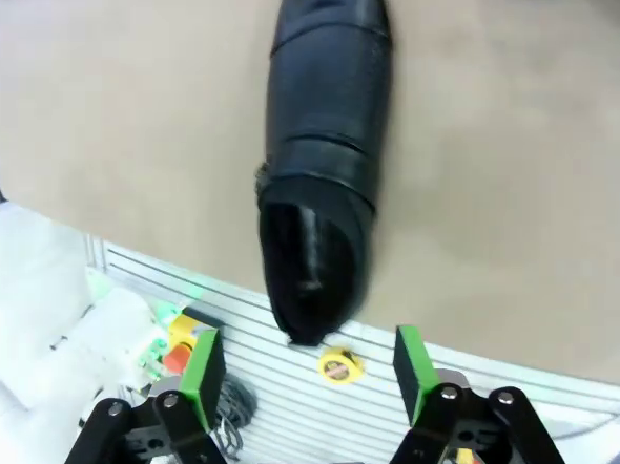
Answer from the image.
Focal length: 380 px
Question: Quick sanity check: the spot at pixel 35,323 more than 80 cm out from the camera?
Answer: yes

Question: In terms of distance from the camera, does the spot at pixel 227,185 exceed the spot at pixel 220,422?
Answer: no

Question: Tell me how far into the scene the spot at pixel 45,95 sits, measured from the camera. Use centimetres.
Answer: The depth is 35.9 cm.

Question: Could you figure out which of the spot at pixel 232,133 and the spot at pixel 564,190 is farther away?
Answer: The spot at pixel 232,133 is the farther one.

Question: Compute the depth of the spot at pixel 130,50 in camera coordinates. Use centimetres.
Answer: Estimated at 30.1 cm.

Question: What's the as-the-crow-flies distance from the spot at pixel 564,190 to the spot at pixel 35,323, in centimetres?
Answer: Close to 198.0 cm.

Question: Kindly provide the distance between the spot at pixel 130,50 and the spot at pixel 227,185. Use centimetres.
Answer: roughly 16.1 cm

